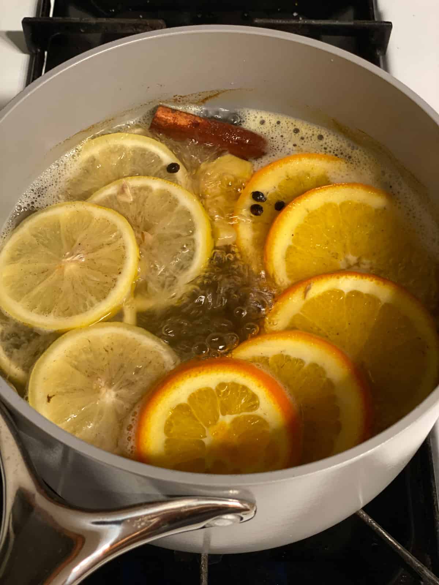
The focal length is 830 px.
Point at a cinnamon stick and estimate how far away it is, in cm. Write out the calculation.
Location: (208, 133)
Edges: (153, 117), (266, 148)
Size in pixels = √((266 - 153)² + (148 - 117)²) = 117 px
True size ≈ 6.0 cm
Depth = focal length × true size / size in pixels = 830 × 6.0 / 117 = 42.6 cm
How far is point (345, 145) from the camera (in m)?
0.426
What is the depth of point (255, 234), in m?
0.398
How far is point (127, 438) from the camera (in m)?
0.344
